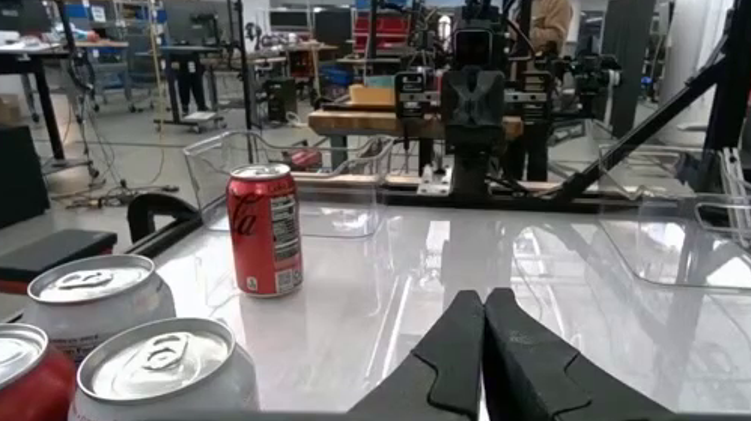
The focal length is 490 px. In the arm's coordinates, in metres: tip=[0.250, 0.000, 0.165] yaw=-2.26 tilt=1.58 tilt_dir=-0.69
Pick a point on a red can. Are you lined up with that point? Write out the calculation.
Red can: at (261, 191)
Spot straight below the gripper: below the picture
Error right in the picture ≈ -0.173 m
Error up in the picture ≈ 0.332 m
Picture right, in the arm's axes = (cos(yaw), sin(yaw)) = (cos(-2.26), sin(-2.26)) = (-0.636, -0.772)
Picture up, in the arm's axes = (-sin(yaw), cos(yaw)) = (0.772, -0.636)
Move = error right × picture right + error up × picture up = -0.173 × (-0.636, -0.772) + 0.332 × (0.772, -0.636) = (0.366, -0.078) m
Goal = tip + move = (0.250, 0.000) + (0.366, -0.078) = (0.616, -0.078) m
Distance to move = √(0.366² + (-0.078)²) = 0.374 m
Lined up (within 0.02 m)? 0.374 ≥ 0.02, so no
